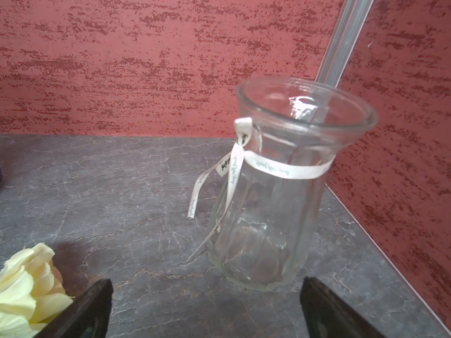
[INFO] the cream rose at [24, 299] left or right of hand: Left.
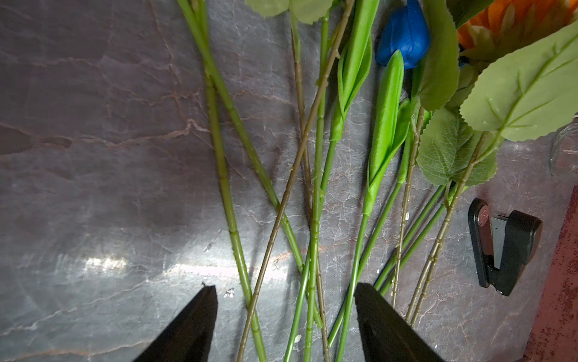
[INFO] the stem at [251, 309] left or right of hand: Left.
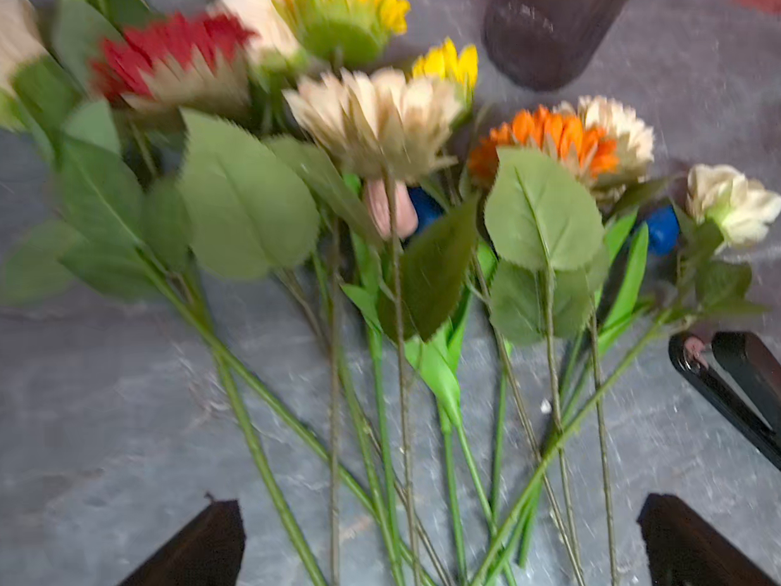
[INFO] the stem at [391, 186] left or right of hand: Left.
